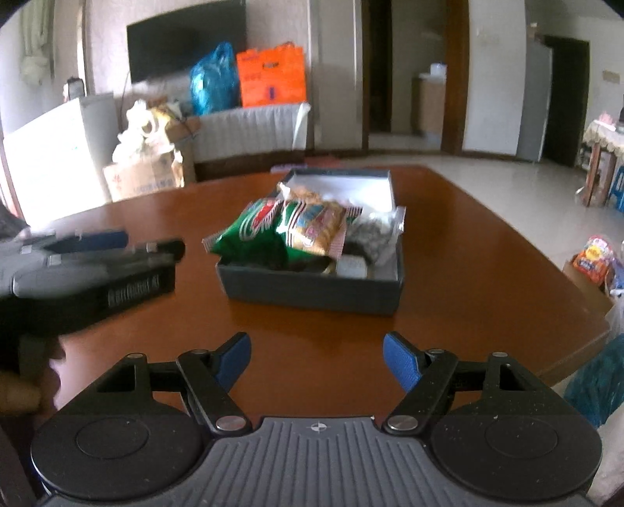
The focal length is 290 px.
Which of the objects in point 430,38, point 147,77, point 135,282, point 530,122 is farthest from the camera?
point 430,38

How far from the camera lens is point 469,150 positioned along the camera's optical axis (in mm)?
2388

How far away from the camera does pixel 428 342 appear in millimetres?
227

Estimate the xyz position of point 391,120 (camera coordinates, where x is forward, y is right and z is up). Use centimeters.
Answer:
(326.0, 91.2, 182.7)

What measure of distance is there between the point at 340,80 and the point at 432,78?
4.764ft

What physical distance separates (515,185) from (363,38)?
165.4 cm

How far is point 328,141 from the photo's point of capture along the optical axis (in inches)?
85.28

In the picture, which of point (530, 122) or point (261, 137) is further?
point (530, 122)

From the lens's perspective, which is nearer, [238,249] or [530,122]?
[238,249]

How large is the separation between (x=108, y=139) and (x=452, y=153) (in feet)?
9.606

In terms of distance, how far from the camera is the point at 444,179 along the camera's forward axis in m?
0.551

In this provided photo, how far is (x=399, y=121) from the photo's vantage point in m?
3.273

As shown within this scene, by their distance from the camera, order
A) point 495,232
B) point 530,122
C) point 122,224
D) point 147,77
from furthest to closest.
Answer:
point 530,122 > point 147,77 > point 122,224 > point 495,232

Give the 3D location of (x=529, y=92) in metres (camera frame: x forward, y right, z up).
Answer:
(2.049, 2.233, 1.838)

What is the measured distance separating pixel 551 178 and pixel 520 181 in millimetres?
696

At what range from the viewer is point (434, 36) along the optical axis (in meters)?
2.609

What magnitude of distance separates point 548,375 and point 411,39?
392.1cm

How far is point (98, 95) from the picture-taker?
4.177 feet

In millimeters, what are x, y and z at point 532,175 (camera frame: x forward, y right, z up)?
(2177, 2090, 883)

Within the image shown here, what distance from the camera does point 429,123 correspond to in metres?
2.873

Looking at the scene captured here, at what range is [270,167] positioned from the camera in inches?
72.10

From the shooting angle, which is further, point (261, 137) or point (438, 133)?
point (438, 133)

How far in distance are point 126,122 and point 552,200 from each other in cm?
342.2
